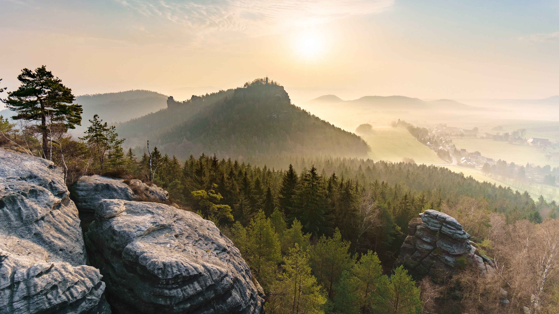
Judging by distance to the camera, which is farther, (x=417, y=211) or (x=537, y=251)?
(x=417, y=211)

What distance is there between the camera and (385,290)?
25438 mm

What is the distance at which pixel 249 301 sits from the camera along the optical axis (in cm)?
1878

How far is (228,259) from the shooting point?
19734 mm

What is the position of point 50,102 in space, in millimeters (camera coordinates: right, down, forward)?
(-24955, -5939, 24562)

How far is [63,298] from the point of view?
42.1 ft

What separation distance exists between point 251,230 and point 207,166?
28603 mm

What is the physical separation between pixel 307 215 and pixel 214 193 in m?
17.5

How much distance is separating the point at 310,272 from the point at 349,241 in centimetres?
1010

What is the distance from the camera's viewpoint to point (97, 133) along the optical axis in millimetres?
33375

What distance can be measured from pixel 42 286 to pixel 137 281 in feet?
15.6

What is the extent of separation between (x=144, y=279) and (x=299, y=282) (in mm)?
14425

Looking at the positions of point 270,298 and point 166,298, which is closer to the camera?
point 166,298

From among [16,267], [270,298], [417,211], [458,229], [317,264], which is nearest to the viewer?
[16,267]

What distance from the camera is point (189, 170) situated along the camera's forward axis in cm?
5581

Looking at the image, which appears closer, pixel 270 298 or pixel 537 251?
pixel 270 298

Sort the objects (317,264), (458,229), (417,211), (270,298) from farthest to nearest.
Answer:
(417,211)
(458,229)
(317,264)
(270,298)

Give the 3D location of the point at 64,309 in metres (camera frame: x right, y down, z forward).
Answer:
(-12.37, 8.79, 12.98)

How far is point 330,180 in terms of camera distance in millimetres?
47219

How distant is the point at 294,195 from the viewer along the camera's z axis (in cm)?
4447

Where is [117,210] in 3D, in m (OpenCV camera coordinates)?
(-13.76, 4.58, 19.19)

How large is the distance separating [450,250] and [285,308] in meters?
33.2

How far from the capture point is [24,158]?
64.6 ft
